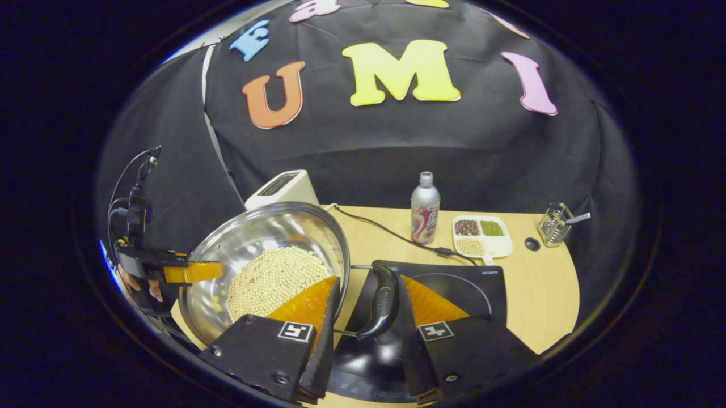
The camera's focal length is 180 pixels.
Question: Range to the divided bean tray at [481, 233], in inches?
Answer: Around 16.0 in

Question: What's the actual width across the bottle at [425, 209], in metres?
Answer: Around 0.062 m

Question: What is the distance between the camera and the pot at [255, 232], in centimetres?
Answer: Around 28.7 cm

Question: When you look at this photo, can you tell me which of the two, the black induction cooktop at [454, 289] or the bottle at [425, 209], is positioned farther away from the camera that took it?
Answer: The bottle

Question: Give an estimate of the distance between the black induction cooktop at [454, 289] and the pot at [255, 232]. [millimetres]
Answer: Around 376 mm

